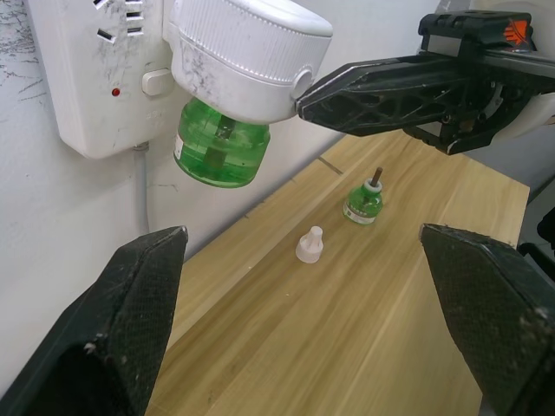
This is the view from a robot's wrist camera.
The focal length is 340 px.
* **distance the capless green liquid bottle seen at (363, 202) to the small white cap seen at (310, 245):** 93 mm
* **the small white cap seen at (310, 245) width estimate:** 25 mm
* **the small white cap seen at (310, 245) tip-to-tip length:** 41 mm
